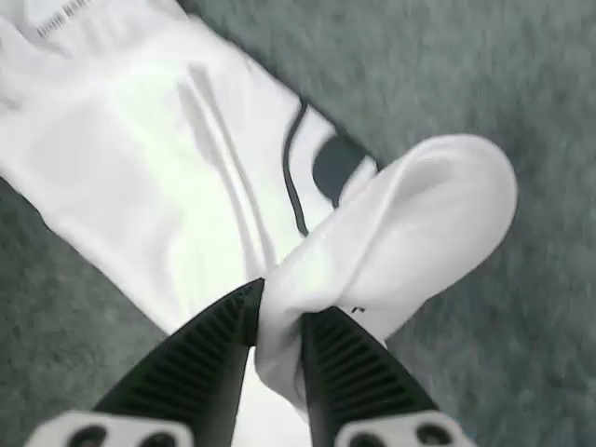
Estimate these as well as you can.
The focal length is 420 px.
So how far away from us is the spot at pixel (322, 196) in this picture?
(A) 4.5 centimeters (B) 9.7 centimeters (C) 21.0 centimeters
C
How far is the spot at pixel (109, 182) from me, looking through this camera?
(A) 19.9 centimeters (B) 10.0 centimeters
A
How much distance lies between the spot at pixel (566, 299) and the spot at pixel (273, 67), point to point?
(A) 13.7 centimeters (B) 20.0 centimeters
B
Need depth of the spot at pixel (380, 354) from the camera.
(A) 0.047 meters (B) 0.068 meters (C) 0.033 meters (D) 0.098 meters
D
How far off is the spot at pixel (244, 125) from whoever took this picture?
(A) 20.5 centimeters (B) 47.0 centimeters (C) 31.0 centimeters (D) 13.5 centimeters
A
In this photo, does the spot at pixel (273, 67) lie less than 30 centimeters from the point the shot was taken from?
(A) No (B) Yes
B
